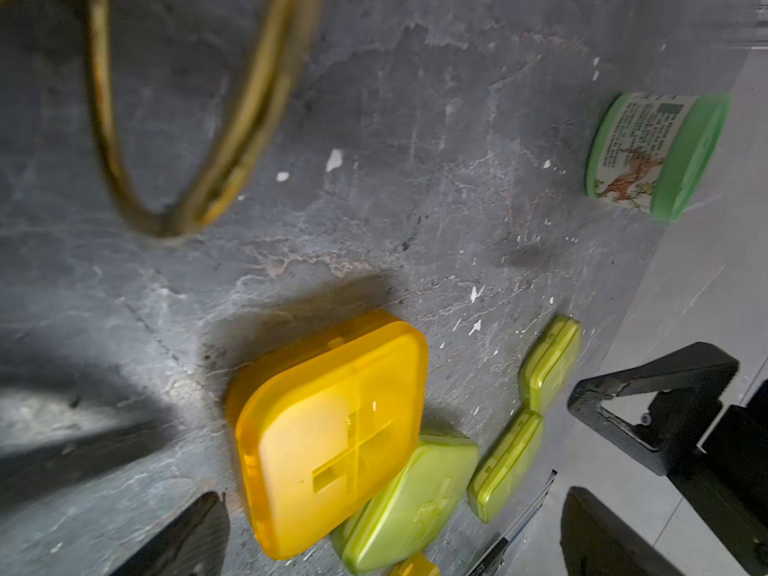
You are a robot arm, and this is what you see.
Prompt: Suppose a half-photo thumbnail must include the green-lidded jar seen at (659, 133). Which half, right or left, should it show?
Response: right

Prompt: After flipping this image so top swaps with bottom, is the green lid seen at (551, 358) on the right or left?
Response: right

Prompt: Should a planner that only sees the right half of the picture be able to grasp the green-lidded jar?
Response: yes

